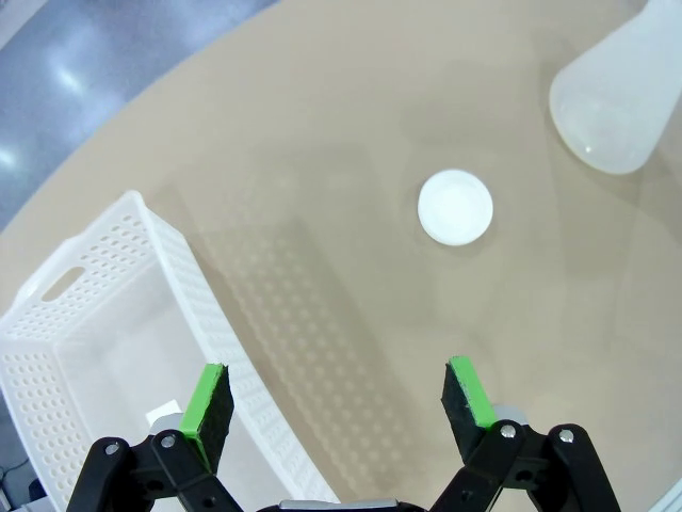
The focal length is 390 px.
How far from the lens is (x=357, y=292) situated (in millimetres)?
274

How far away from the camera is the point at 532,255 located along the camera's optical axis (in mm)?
262

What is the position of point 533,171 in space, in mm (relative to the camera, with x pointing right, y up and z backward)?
(152, 72, -271)

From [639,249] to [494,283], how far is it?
13.8cm

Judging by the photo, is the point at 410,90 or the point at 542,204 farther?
the point at 410,90

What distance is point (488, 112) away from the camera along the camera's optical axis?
282 millimetres

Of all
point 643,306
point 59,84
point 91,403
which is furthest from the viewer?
point 59,84

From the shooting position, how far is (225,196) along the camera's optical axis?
0.978 feet

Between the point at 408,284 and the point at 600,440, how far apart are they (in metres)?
0.203

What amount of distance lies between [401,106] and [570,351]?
0.232 metres

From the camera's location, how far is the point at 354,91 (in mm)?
299

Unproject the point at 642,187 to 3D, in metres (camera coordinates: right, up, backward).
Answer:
(0.261, 0.065, -0.256)

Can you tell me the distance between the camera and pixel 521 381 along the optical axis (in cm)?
24.9

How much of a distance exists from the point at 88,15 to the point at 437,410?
2.569 metres

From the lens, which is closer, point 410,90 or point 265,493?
point 265,493

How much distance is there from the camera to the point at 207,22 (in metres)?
1.411

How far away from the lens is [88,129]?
4.664 feet

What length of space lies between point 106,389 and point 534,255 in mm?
372

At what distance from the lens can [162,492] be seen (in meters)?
0.091

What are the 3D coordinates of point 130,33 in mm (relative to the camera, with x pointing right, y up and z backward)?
(-1041, 1140, -1479)

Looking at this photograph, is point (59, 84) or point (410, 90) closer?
point (410, 90)

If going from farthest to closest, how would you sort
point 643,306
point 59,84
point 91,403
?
point 59,84
point 91,403
point 643,306

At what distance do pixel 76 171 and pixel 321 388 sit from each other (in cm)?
32.5
